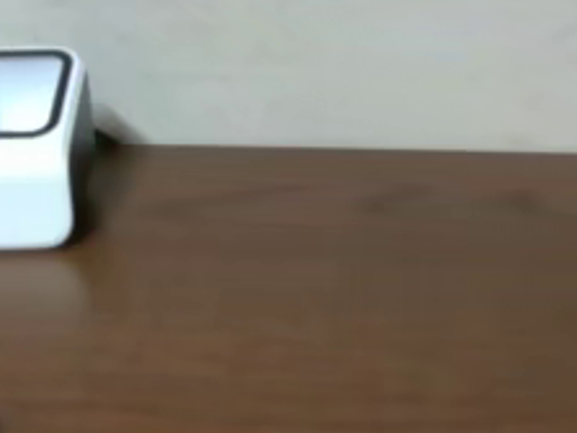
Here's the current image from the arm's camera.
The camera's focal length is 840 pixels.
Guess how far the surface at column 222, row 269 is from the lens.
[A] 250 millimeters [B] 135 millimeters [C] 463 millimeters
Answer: [C] 463 millimeters
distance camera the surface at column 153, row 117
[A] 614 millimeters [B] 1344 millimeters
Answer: [A] 614 millimeters
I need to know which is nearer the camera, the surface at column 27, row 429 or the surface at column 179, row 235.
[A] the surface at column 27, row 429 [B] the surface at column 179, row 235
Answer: [A] the surface at column 27, row 429
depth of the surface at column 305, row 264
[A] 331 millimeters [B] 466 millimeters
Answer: [B] 466 millimeters
